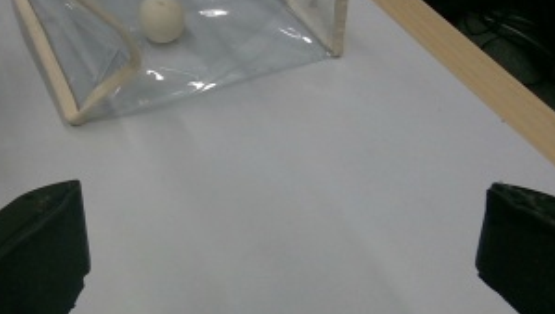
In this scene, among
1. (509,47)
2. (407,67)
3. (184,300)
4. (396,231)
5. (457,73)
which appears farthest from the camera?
(509,47)

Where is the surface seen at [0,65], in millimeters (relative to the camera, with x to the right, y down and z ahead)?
(-217, -72, 302)

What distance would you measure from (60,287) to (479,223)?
0.962ft

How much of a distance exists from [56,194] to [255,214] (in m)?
0.198

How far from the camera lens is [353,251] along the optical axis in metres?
0.265

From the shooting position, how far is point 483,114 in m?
0.372

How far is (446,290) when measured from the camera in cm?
26.1

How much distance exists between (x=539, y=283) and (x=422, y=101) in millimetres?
310

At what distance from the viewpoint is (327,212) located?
0.916ft

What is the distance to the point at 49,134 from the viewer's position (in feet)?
0.897

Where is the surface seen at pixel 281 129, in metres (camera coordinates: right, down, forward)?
(0.002, -0.022, 0.318)

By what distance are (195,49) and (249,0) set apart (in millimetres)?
98

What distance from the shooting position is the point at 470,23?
162.9 cm

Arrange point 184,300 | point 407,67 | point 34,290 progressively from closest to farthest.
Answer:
point 34,290, point 184,300, point 407,67

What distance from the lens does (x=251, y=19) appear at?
1.299ft

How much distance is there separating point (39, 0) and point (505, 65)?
1549 mm

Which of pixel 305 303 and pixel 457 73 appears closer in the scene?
pixel 305 303

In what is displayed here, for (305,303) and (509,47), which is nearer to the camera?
(305,303)

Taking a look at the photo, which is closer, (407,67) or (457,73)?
(407,67)

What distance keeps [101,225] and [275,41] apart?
23.2 cm

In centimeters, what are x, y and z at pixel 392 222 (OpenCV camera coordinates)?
(7.9, 4.5, 28.5)

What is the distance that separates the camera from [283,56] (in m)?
0.371

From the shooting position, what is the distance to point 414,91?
0.374m
